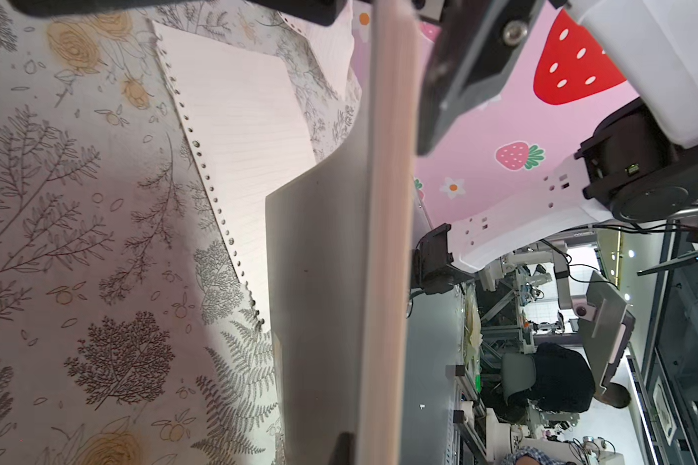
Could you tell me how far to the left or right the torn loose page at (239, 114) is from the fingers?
left: 13.0 cm
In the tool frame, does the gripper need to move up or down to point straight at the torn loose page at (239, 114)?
up
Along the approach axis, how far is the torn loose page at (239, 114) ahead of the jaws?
28.5 cm
